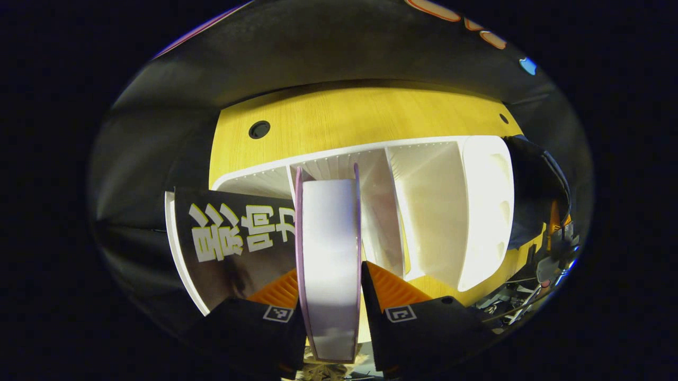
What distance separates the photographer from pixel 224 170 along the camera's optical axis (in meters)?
0.330

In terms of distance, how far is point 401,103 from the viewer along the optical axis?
320 mm

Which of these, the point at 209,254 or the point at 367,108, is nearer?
the point at 209,254

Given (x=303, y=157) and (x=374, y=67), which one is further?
(x=374, y=67)

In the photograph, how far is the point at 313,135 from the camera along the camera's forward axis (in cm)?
32.5

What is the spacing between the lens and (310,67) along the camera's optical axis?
0.213 metres

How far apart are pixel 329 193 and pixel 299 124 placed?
301 mm

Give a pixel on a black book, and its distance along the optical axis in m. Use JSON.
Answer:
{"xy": [233, 244], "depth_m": 0.109}

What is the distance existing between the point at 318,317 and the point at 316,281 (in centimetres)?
3.0

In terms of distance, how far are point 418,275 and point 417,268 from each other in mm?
22

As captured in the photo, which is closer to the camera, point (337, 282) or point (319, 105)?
point (337, 282)

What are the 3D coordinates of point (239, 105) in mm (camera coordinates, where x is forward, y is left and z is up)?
(333, 265, 266)

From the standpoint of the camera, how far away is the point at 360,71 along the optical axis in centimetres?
24.5

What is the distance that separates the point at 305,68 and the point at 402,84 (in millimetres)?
253

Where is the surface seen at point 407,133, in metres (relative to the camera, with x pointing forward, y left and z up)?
(0.317, -0.143, 0.145)

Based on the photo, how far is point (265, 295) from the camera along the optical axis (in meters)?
0.080

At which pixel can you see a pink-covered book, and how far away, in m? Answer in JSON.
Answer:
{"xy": [328, 254], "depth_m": 0.086}

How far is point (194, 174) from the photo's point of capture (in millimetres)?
360

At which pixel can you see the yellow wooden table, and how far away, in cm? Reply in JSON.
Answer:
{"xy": [359, 114], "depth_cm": 32.0}

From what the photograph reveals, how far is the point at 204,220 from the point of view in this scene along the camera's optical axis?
8.6 cm

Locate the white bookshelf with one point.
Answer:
[440, 211]
